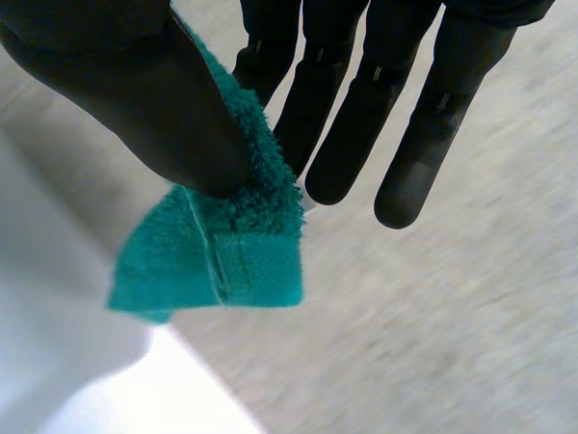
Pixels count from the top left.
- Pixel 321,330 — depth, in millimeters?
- About 542mm
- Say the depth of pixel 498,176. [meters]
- About 0.496m
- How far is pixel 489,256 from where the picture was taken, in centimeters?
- About 51.0cm
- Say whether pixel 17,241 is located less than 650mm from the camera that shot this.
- Yes
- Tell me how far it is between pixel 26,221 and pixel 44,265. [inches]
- About 3.2in
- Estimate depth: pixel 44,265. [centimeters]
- About 46.4cm
